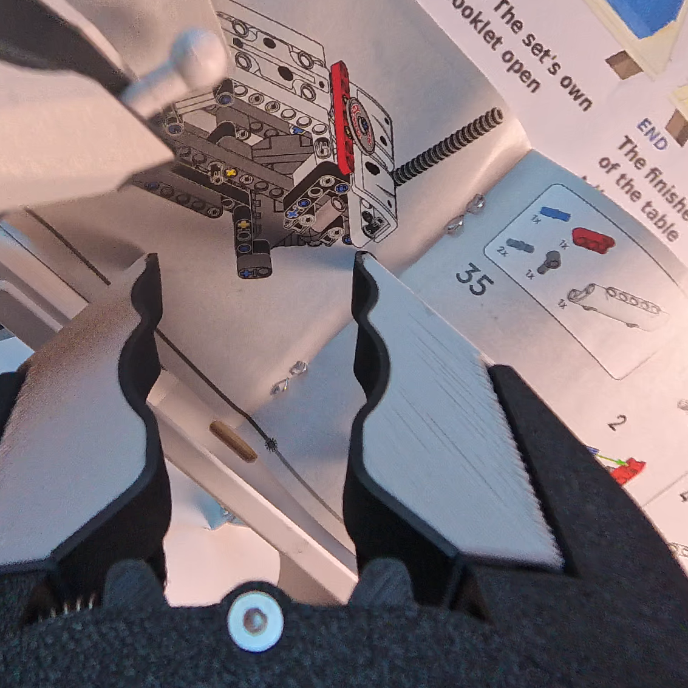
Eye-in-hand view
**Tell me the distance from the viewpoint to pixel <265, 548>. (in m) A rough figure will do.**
About 0.34 meters from the camera.

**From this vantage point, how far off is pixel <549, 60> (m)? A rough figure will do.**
0.14 meters from the camera.

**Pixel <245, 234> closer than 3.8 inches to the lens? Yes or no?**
no

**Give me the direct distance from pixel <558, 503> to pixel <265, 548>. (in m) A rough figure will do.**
About 0.30 meters, straight-line.

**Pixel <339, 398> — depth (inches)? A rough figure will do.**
It's about 6 inches away.

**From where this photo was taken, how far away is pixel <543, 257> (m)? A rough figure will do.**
Its depth is about 0.14 meters.

